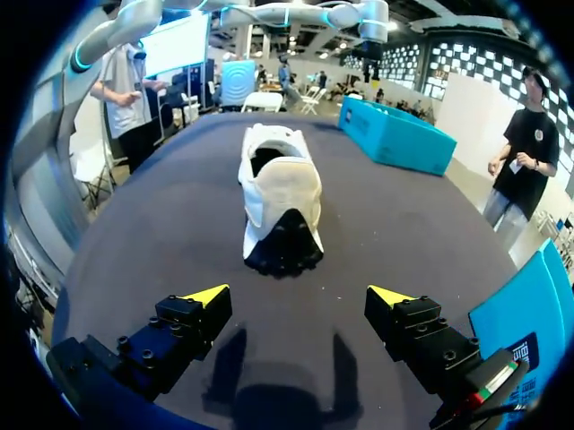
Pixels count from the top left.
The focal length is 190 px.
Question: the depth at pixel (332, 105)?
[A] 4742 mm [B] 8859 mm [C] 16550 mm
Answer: A

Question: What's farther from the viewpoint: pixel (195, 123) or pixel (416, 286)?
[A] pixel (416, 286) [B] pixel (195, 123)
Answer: B

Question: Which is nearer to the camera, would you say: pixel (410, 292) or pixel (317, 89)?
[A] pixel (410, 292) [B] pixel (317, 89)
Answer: A

